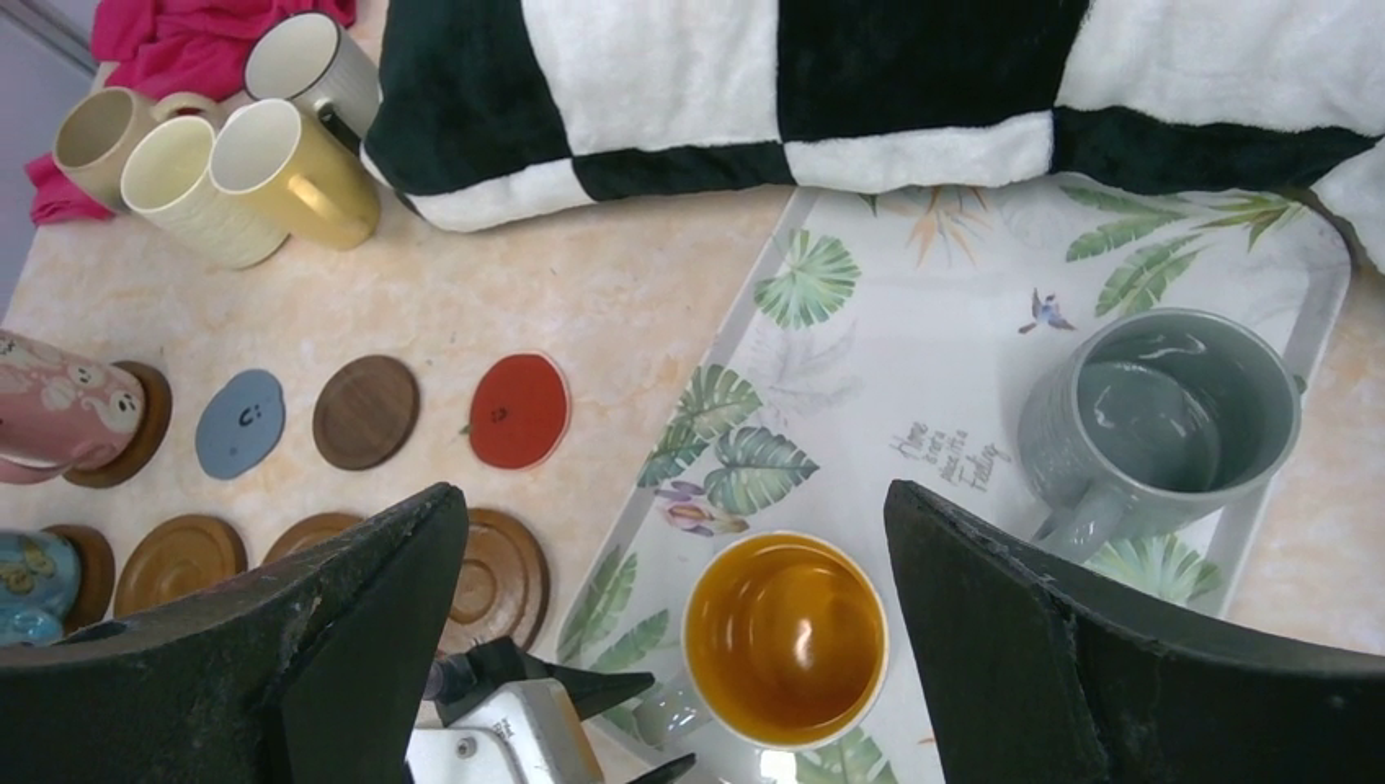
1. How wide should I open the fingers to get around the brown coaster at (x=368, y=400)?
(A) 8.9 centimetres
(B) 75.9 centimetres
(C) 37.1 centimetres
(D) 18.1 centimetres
A
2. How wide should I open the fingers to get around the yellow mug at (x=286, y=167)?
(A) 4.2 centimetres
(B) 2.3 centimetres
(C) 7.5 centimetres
C
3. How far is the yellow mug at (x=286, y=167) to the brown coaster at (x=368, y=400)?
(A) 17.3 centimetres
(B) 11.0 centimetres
A
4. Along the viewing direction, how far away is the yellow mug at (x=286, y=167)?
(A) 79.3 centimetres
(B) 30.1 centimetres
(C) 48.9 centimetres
C
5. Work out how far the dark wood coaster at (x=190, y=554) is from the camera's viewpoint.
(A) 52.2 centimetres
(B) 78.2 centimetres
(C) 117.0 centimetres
A
